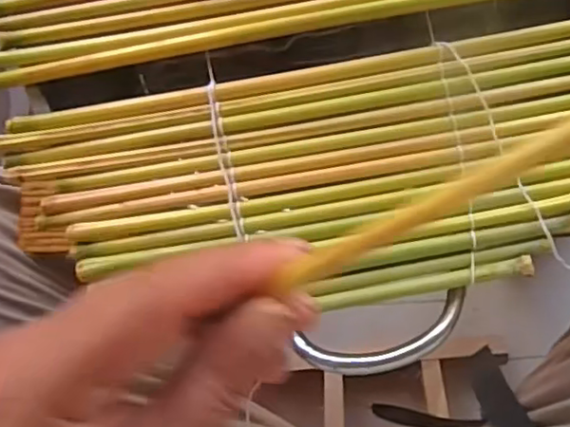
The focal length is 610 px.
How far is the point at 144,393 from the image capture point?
17.1cm

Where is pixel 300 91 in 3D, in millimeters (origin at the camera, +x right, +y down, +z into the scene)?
(8, -57, 281)

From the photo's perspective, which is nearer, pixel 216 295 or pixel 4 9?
pixel 216 295

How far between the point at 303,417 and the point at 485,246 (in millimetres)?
470

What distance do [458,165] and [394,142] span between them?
3.1 cm

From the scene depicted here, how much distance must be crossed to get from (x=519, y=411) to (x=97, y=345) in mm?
314

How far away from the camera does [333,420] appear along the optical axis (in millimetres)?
689

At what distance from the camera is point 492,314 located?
766mm

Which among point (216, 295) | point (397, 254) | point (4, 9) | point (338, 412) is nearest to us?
point (216, 295)

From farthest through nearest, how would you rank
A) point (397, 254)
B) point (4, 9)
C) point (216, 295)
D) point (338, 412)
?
point (338, 412)
point (4, 9)
point (397, 254)
point (216, 295)

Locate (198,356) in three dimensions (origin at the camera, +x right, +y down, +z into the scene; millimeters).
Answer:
(-22, 37, 178)

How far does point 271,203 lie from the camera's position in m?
0.279

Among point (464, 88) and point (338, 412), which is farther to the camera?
point (338, 412)

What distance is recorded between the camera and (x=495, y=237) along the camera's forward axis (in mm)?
261

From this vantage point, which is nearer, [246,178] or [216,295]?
[216,295]

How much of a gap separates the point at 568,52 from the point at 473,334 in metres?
0.579

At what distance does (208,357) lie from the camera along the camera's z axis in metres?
0.178

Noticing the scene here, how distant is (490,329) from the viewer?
0.766 meters

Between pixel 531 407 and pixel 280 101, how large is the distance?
264 mm

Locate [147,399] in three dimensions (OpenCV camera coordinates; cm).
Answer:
(-3.4, 4.6, 17.3)

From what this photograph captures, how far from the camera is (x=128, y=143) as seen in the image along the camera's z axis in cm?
28.6

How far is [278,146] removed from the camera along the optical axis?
28.1cm

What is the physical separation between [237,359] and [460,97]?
15.5 centimetres
